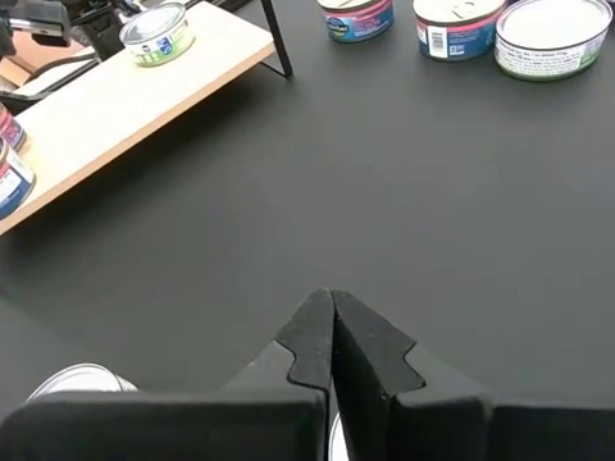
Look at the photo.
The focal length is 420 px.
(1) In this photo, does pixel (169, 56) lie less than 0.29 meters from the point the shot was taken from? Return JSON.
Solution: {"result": false}
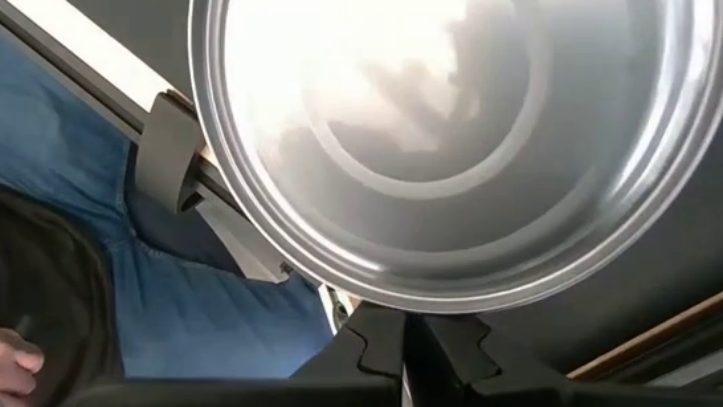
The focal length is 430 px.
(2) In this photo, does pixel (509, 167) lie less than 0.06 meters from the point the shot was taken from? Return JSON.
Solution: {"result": false}
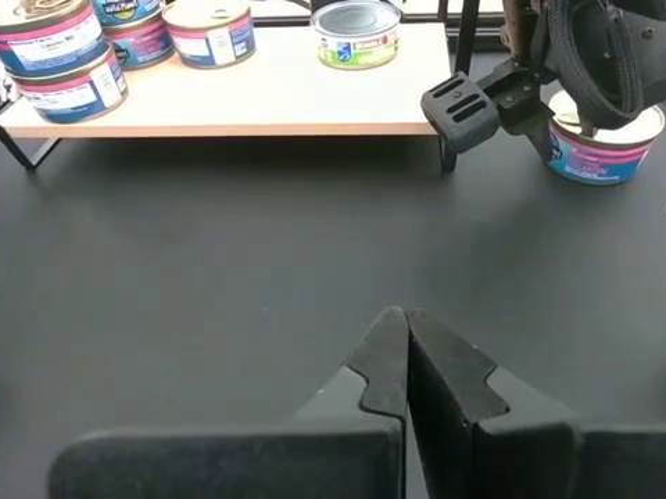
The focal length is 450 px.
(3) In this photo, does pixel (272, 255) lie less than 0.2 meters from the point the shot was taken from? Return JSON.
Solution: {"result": false}
